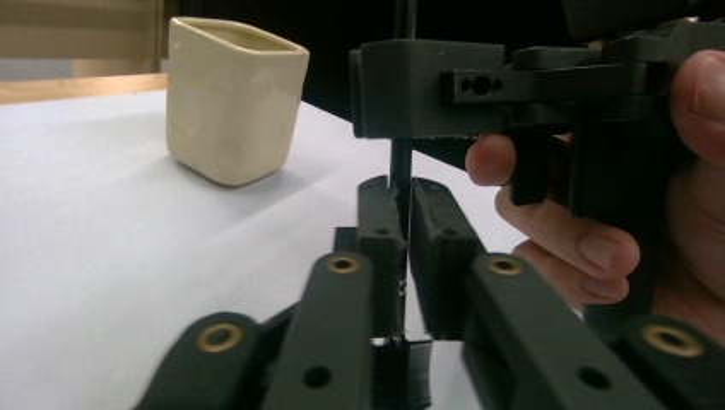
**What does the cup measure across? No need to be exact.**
about 10 cm

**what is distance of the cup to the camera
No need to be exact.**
about 25 cm

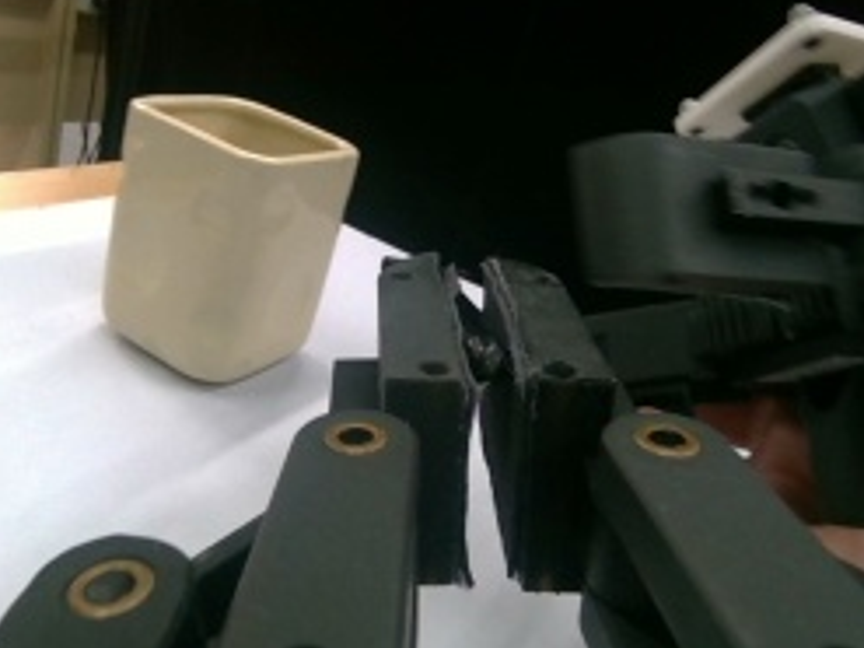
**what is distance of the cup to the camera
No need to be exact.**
about 30 cm

